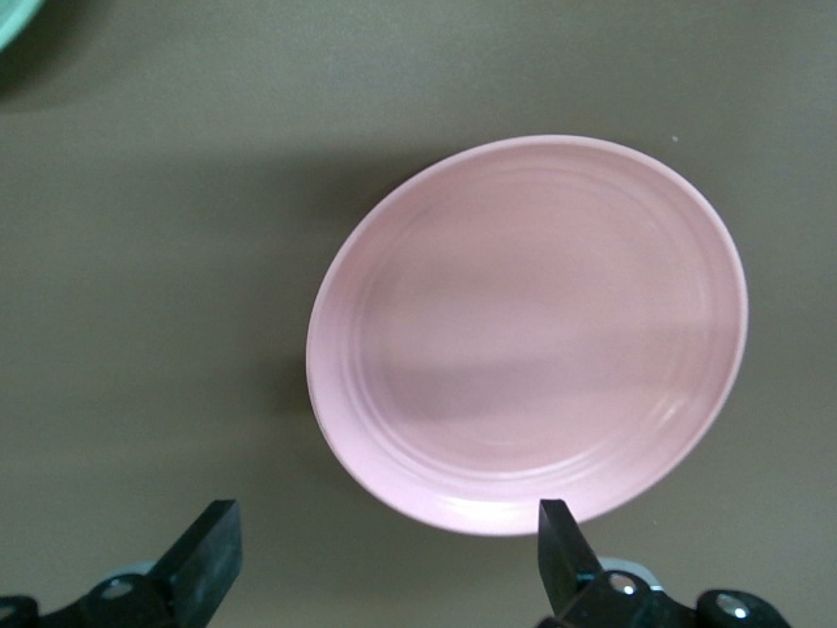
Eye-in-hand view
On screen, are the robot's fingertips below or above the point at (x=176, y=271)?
below
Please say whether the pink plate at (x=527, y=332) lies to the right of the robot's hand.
yep
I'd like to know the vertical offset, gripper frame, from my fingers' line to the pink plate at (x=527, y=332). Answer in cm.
4.8 cm up
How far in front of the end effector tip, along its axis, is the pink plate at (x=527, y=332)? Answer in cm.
8.7 cm
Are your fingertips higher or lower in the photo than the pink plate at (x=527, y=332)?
lower
